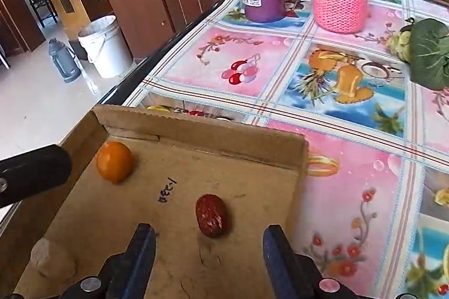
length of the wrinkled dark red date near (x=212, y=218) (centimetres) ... 3.0
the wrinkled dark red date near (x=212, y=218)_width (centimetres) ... 2.1
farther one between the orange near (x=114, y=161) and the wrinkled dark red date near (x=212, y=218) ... orange
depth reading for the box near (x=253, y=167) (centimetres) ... 21.8
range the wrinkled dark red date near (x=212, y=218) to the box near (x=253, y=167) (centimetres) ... 5.9
